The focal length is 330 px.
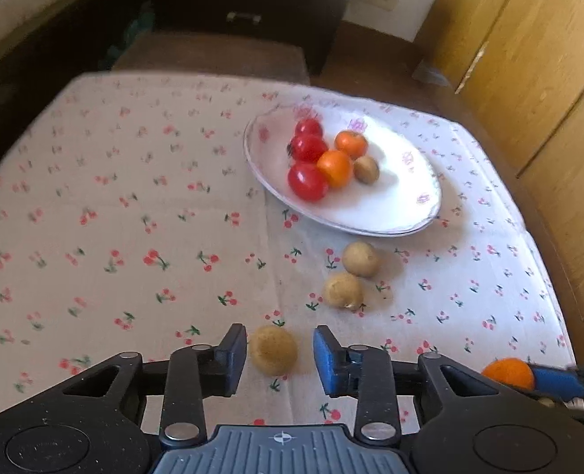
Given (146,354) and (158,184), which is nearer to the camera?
(146,354)

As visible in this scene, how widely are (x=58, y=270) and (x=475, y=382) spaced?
23.9cm

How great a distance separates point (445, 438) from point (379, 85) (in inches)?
47.96

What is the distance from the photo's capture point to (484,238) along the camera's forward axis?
0.318 m

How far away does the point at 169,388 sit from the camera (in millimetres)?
74

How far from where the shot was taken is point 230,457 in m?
0.051

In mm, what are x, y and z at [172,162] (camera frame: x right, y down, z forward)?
(-105, -68, 278)

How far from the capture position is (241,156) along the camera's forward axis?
305 mm

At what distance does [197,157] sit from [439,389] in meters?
0.274

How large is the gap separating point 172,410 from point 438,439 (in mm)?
57

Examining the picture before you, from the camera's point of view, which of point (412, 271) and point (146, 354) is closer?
point (146, 354)

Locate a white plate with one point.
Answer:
(372, 226)

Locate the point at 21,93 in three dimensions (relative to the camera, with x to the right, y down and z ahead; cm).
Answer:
(-32.2, -18.1, 27.4)

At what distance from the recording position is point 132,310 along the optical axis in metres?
0.190

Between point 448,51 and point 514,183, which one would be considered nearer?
point 514,183

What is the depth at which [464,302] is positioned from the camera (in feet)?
0.859

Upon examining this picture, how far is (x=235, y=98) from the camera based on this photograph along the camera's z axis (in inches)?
14.48

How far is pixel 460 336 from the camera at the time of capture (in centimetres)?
24.0
